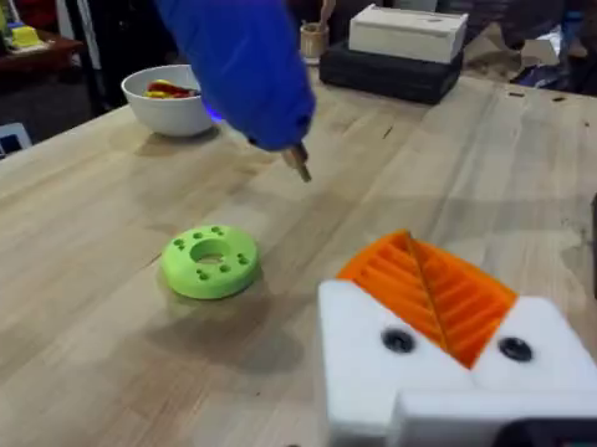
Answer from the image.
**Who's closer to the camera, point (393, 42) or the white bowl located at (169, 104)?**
the white bowl located at (169, 104)

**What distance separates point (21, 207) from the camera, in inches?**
about 20.0 inches

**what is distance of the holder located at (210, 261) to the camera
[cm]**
about 43.2 centimeters

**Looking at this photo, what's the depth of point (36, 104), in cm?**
about 307.1 centimeters

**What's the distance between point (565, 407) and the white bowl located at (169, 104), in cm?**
about 58.0 centimeters

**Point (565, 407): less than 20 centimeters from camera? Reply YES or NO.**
YES

